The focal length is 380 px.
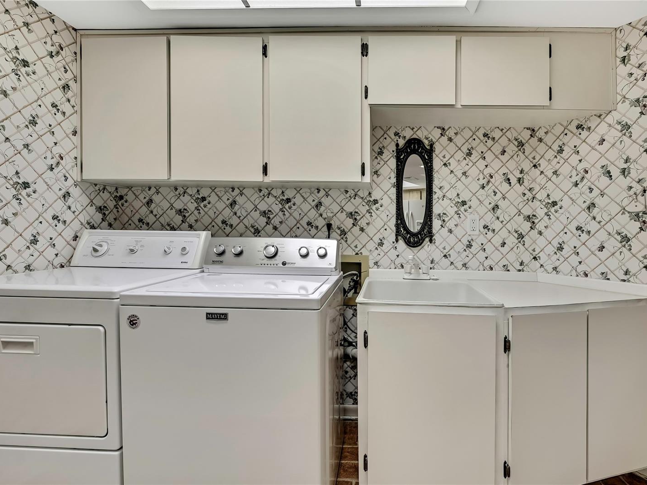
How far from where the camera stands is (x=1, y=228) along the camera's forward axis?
5.33ft

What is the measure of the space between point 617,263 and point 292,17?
77.3 inches

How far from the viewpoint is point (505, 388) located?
149cm

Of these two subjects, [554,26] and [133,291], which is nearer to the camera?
[133,291]

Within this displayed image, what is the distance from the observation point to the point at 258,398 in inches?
52.1

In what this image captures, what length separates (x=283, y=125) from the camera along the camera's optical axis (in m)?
1.88

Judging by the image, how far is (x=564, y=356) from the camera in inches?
59.7

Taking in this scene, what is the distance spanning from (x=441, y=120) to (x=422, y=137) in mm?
163

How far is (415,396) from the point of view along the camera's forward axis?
4.92ft

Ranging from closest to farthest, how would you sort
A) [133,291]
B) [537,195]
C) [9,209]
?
[133,291]
[9,209]
[537,195]

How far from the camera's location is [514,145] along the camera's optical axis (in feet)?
7.32

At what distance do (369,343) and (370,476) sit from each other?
1.78 feet

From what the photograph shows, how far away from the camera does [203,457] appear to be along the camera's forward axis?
4.43 feet

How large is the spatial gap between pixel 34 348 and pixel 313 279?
110 centimetres

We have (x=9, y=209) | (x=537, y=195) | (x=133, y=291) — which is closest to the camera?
(x=133, y=291)

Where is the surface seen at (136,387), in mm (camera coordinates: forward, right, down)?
(1354, -667, 517)

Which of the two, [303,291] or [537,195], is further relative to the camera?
[537,195]

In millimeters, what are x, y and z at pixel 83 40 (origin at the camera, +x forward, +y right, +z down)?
(1961, -1238, -1042)

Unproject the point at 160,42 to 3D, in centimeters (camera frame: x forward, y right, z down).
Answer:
(193, -83, -101)

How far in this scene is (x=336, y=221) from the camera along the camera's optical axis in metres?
2.30

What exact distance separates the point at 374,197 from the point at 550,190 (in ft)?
3.25

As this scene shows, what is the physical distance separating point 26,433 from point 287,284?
1083mm

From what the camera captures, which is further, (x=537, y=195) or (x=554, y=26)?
(x=537, y=195)
